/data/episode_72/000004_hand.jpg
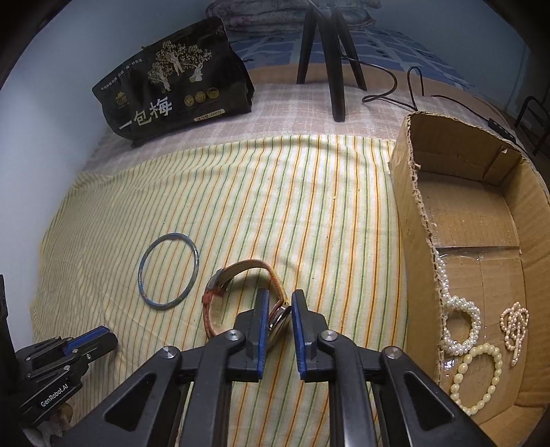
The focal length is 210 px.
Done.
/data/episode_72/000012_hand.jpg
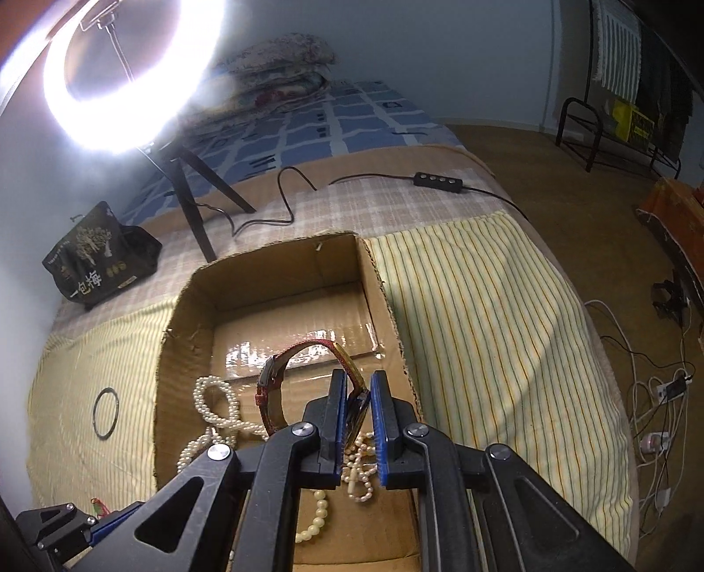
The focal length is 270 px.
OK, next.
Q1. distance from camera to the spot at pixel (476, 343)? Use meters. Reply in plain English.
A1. The distance between the lens and the spot at pixel (476, 343) is 0.209 meters.

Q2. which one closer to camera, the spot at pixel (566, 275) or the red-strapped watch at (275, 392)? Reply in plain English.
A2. Comparing the spot at pixel (566, 275) and the red-strapped watch at (275, 392), the smaller distance from the camera belongs to the red-strapped watch at (275, 392).

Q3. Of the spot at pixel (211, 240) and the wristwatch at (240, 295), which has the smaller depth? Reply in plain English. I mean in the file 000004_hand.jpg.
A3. The spot at pixel (211, 240) and the wristwatch at (240, 295) differ in depth, and the closer of them is the wristwatch at (240, 295).

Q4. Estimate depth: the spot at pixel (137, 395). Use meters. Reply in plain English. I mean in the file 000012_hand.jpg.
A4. Relative to the camera, the spot at pixel (137, 395) sits at a depth of 0.225 meters.

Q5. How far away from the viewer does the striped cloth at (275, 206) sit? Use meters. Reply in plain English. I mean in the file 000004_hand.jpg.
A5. The striped cloth at (275, 206) is at a depth of 0.175 meters.

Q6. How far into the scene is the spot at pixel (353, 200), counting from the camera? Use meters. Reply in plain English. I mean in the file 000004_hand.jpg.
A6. Relative to the camera, the spot at pixel (353, 200) sits at a depth of 0.165 meters.

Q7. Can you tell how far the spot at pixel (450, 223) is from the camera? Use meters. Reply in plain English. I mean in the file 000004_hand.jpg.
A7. From the lens, the spot at pixel (450, 223) is about 0.132 meters away.

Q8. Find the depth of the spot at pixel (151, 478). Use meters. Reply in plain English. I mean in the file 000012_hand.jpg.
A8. Seen from the camera, the spot at pixel (151, 478) lies at a depth of 0.169 meters.

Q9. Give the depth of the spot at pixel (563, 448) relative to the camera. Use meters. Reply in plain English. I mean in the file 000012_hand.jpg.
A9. The distance between the lens and the spot at pixel (563, 448) is 0.147 meters.

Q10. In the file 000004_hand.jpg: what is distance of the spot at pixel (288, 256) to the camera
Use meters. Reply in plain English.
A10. Along the camera's viewing axis, the spot at pixel (288, 256) is 0.155 meters out.

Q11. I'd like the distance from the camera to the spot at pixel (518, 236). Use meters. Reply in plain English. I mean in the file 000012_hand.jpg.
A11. The spot at pixel (518, 236) sits 0.264 meters from the camera.

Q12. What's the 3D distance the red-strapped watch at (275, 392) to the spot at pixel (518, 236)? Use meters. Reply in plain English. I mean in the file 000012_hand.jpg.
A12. In the real scene, the red-strapped watch at (275, 392) and the spot at pixel (518, 236) are separated by 0.293 meters, point to point.

